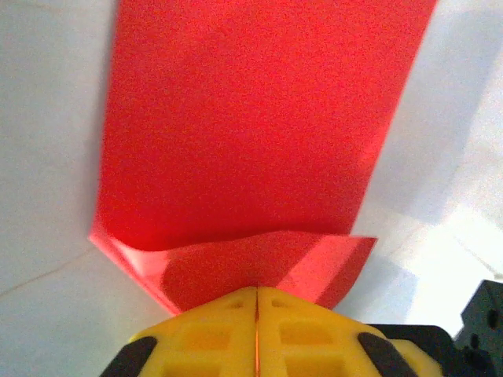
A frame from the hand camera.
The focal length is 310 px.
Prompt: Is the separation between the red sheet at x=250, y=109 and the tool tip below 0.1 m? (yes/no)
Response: yes

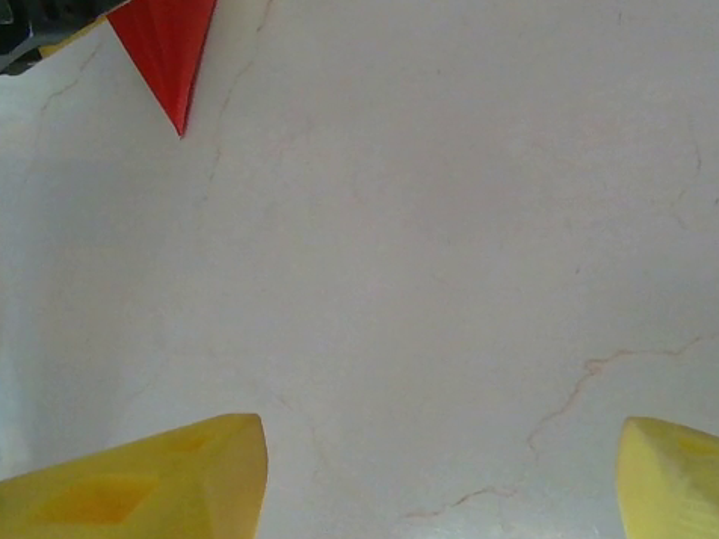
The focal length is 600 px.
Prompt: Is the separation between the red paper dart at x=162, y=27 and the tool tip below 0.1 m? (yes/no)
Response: no

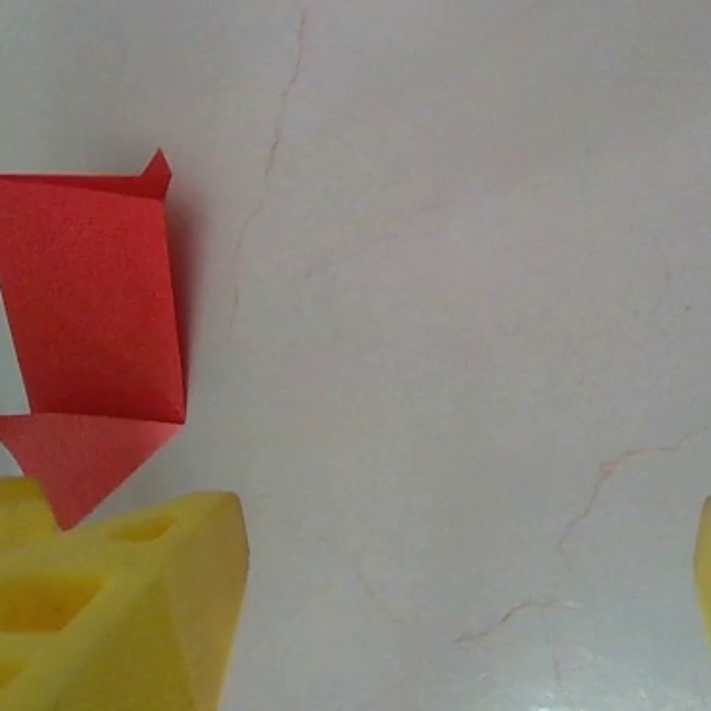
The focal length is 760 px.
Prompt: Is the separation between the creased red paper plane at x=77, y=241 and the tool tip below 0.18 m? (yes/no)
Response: no

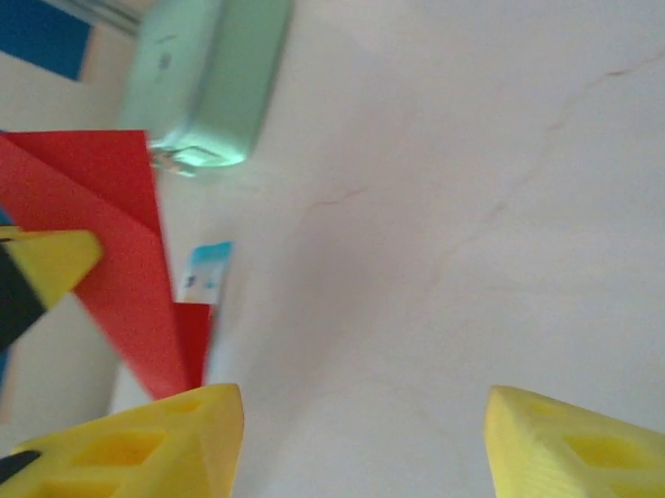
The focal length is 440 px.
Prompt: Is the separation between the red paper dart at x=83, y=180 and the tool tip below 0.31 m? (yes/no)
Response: yes

